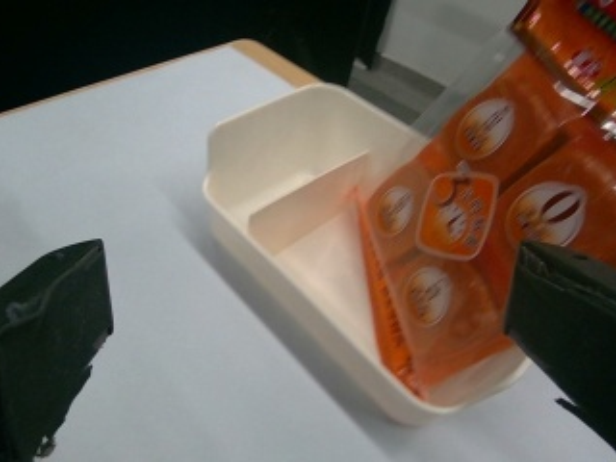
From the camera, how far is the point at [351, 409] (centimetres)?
About 27.0cm from the camera.
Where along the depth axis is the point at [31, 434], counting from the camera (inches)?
The point at [31, 434] sits about 2.3in away.
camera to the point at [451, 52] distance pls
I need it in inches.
I'd say 65.7in.
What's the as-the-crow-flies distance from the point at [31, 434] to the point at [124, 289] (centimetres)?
They're about 26.0cm apart.
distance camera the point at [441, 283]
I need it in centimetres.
It's roughly 25.4cm from the lens.
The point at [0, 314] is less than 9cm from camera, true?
yep
